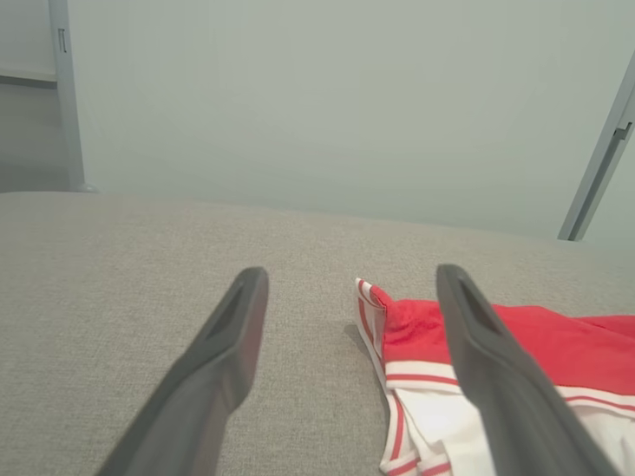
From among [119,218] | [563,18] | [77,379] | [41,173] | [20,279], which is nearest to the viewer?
[77,379]

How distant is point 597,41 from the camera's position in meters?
0.709

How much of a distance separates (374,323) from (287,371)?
64 millimetres

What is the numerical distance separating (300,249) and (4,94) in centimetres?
259.8

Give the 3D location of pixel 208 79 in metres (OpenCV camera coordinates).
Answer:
(-0.182, -0.267, 0.740)

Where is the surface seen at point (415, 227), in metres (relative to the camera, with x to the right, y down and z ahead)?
(0.118, -0.013, 0.509)

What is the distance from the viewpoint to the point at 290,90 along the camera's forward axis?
29.49 inches

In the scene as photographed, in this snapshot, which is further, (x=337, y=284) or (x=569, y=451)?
(x=337, y=284)

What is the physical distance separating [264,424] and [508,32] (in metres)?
0.746

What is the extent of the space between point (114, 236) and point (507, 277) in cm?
37.6

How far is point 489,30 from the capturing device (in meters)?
0.703

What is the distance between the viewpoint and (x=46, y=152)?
5.677ft

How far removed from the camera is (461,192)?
841 millimetres

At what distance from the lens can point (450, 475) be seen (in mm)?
196

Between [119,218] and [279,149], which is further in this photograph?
[279,149]

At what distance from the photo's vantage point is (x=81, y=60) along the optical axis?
727 millimetres

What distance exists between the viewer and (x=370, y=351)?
291mm

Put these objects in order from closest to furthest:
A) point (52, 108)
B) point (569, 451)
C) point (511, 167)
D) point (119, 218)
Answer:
point (569, 451) → point (119, 218) → point (511, 167) → point (52, 108)

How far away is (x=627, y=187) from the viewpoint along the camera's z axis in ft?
2.751

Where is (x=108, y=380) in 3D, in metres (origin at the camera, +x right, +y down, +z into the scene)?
(-0.120, 0.082, 0.254)

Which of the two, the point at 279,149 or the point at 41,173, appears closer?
the point at 279,149

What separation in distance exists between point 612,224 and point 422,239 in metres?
0.667

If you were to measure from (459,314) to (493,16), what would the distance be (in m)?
0.772
